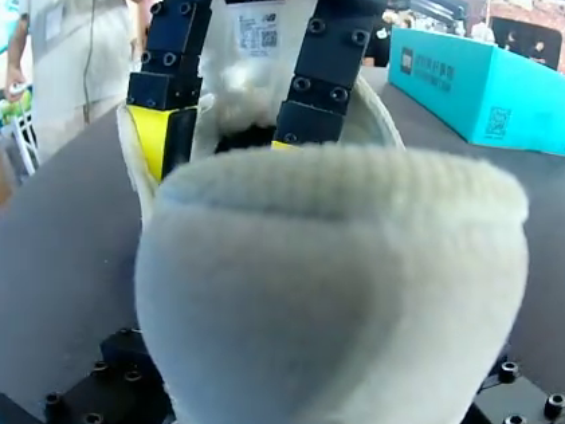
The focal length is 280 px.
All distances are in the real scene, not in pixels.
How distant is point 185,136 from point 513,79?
0.386 metres

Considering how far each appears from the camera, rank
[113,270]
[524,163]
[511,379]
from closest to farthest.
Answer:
1. [511,379]
2. [113,270]
3. [524,163]

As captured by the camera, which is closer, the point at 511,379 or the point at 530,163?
the point at 511,379

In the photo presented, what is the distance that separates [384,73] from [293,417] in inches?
32.46

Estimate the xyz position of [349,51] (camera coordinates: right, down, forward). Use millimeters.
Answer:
(20, -51, 78)

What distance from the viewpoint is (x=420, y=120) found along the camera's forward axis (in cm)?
37.5

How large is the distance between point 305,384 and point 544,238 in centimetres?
25.9

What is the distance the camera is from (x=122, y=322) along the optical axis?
0.136 meters

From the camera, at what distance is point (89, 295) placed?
0.149 m

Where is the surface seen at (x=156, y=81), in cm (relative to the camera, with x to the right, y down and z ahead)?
(-4.8, -4.8, 9.0)

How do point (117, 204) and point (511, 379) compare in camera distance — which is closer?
point (511, 379)

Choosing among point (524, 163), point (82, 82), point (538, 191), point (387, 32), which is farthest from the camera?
point (387, 32)

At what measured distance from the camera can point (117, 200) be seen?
0.769 ft

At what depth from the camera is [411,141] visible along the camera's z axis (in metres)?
0.312

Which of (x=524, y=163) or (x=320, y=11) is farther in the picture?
(x=524, y=163)

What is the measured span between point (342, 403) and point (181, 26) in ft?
0.387

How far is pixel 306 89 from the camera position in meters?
0.086

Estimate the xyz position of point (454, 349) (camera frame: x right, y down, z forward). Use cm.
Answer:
(2.7, 2.2, 3.5)

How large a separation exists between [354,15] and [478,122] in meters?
0.321

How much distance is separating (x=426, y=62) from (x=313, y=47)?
17.47 inches

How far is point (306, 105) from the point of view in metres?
0.087

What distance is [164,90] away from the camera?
0.090 m

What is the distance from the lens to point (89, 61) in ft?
2.082
